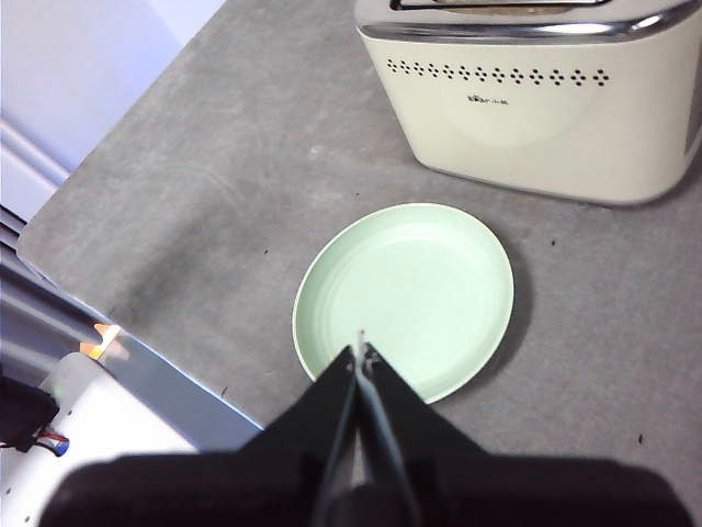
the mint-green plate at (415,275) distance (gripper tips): 0.323 metres
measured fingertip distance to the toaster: 0.275 metres
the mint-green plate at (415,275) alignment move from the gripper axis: right 0.051 metres, down 0.103 metres
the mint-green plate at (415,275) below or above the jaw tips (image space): above
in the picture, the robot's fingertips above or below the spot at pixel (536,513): above
